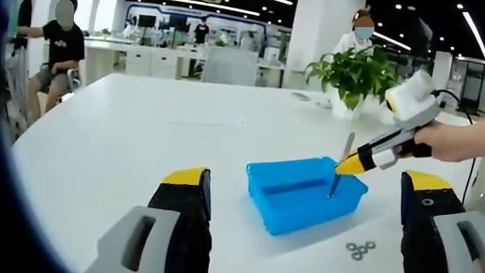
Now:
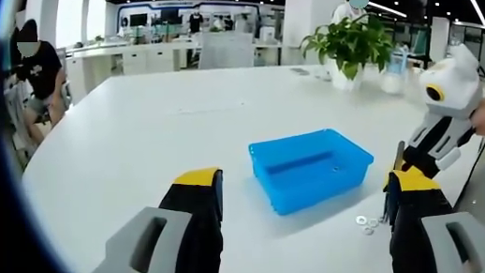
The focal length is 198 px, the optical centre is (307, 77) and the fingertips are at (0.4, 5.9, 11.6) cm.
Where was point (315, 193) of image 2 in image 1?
[309, 217]
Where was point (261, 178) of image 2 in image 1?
[256, 198]
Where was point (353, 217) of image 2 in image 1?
[343, 242]
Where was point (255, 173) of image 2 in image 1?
[250, 191]
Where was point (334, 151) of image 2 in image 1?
[329, 179]
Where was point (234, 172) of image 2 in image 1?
[229, 188]
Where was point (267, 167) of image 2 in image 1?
[263, 187]
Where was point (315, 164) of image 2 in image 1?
[310, 190]
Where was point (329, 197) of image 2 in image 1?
[320, 222]
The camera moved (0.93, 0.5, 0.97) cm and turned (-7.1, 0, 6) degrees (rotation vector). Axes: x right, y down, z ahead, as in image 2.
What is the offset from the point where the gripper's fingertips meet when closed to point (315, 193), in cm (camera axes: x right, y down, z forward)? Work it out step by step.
In image 1: (309, 217)
Lens distortion: too large to triangulate
Estimated depth ~ 23.5 cm
Right of the camera ~ 1.2 cm
Down from the camera ~ 15.7 cm
From the fingertips = (right, down, depth) - fingertips = (1.2, 15.7, 23.5) - (0.4, 5.9, 11.6) = (0.8, 9.8, 11.9) cm
If I closed now, would that point be between the fingertips? no
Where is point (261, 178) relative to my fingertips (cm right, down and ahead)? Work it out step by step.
In image 1: (256, 198)
Lens distortion: too large to triangulate
Estimated depth ~ 25.2 cm
Right of the camera ~ -6.5 cm
Down from the camera ~ 14.5 cm
From the fingertips = (right, down, depth) - fingertips = (-6.5, 14.5, 25.2) - (0.4, 5.9, 11.6) = (-6.9, 8.6, 13.6) cm
If I closed now, would that point be between the fingertips? no
